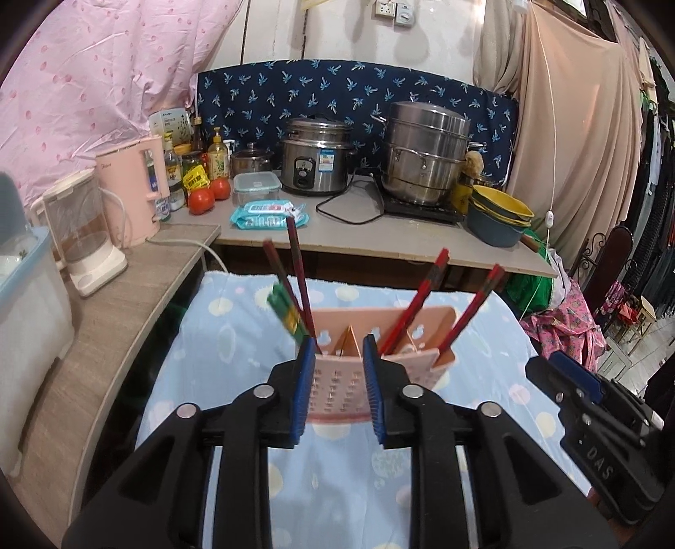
Between pixel (311, 247) and the blue spotted cloth seen at (236, 337), what's the distance (cm)? Round it. Use a full sentence.
The estimated distance from the blue spotted cloth seen at (236, 337) to pixel (311, 247) is 30 cm.
How far does the camera sit from the blue spotted cloth seen at (236, 337) (cm)? Round it. Use a full sentence.
The estimated depth of the blue spotted cloth seen at (236, 337) from the camera is 38 cm.
I'm trying to figure out if pixel (300, 279) or pixel (311, 247) is closer to the camera. Which? Use a full sentence.
Comparing how far pixel (300, 279) and pixel (311, 247) are from the camera, the nearer is pixel (300, 279).
What's the z-distance of pixel (505, 136) from the camera (cm)? Round it. Tell me briefly.
The distance between the lens and pixel (505, 136) is 85 cm.
Which is the far one, pixel (457, 168) or pixel (157, 156)? Use a full sentence.
As for pixel (457, 168) and pixel (157, 156), the farther away is pixel (457, 168).
Pixel (483, 191) is it farther from camera than pixel (346, 342)?
Yes.
